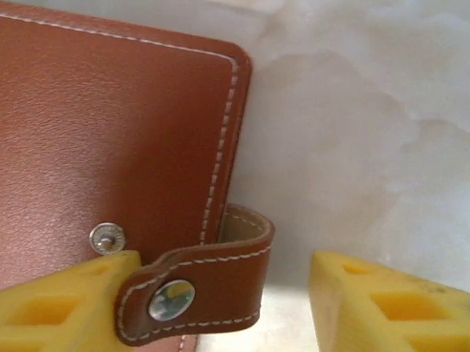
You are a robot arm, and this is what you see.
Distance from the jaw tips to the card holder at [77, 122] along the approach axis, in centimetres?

1.1 centimetres.

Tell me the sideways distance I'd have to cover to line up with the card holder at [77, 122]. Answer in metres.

0.035 metres to the left.

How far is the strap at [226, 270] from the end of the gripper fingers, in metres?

0.015 metres.

